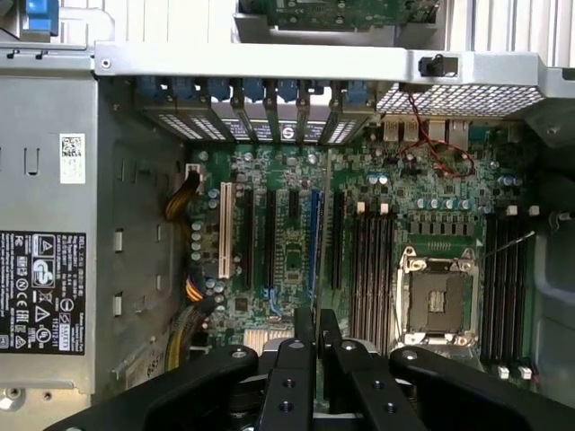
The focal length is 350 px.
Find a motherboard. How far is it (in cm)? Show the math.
Position in the image: (382, 228)
Opposite edges: (192, 232), (526, 246)
Apparent span = sqrt((526 - 192)^2 + (246 - 232)^2) = 334 px
Real span: about 31.0 cm
Distance = focal length * real span / apparent span = 350 * 31.0 / 334 = 32.5 cm
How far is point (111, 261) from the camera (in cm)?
19.9
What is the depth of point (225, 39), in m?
0.34
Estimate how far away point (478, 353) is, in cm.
33.0
